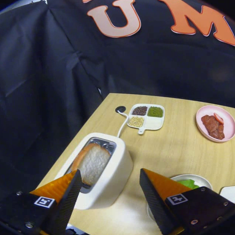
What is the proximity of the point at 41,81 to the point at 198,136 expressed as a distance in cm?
92.3

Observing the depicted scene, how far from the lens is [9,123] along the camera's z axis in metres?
0.478

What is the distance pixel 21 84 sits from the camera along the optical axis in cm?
51.9

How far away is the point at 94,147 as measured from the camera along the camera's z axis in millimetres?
230

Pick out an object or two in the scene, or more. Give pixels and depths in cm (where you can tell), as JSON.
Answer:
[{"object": "pink plate", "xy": [217, 123]}, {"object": "white plate", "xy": [200, 179], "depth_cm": 24.2}, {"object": "wooden table", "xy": [176, 154], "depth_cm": 36.2}, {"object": "white toaster", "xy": [106, 173], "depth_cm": 21.2}, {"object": "small white dish", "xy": [233, 192]}]

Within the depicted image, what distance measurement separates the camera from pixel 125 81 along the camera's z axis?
813 mm

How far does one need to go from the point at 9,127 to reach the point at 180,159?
837 mm

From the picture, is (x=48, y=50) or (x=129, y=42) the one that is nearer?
(x=129, y=42)

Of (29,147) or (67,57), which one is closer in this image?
(29,147)

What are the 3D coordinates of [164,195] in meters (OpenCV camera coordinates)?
(0.040, 0.072, 0.074)

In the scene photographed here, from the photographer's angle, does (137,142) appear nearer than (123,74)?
Yes

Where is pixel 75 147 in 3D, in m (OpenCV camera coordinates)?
(-0.191, 0.157, 0.512)

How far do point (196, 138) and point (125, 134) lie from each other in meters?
0.286

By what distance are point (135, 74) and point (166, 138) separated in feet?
1.658

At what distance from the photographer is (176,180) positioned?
27.7 centimetres

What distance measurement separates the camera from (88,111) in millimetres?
991

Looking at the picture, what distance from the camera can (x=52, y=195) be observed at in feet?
0.228

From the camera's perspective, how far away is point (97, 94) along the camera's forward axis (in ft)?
3.220
